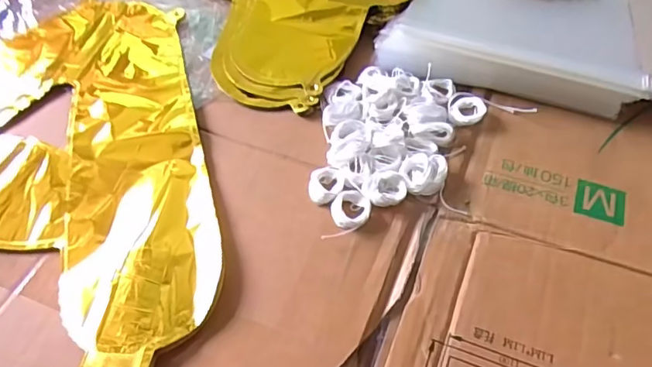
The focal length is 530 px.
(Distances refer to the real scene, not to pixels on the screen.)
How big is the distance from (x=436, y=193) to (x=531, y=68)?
0.492 feet

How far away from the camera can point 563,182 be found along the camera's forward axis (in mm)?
396

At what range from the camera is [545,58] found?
1.468ft

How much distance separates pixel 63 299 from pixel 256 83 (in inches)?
9.21

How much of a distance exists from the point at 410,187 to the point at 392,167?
0.022 metres

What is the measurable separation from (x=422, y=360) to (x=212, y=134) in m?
0.247

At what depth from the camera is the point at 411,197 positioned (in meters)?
0.393

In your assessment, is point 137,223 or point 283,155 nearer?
point 137,223

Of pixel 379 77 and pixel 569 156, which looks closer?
pixel 569 156

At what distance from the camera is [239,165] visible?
422 millimetres

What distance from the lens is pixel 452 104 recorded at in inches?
17.39

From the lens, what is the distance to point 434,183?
1.263 ft

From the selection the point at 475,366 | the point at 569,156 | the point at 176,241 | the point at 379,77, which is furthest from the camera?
the point at 379,77

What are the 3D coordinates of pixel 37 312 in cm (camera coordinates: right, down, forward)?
(-19.5, 8.7, 35.8)

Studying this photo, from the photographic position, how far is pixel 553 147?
1.367 feet

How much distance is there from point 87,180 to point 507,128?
13.40 inches

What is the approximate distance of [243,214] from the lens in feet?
1.275

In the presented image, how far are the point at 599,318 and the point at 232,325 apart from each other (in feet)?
0.753

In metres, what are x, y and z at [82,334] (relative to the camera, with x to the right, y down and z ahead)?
(-0.151, 0.093, 0.328)

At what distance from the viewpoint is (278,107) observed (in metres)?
0.456

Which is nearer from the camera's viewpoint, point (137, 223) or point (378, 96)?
point (137, 223)

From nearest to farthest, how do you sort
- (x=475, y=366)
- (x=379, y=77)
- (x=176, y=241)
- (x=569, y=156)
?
(x=475, y=366) < (x=176, y=241) < (x=569, y=156) < (x=379, y=77)

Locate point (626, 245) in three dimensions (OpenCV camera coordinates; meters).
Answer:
(0.203, 0.042, 0.358)
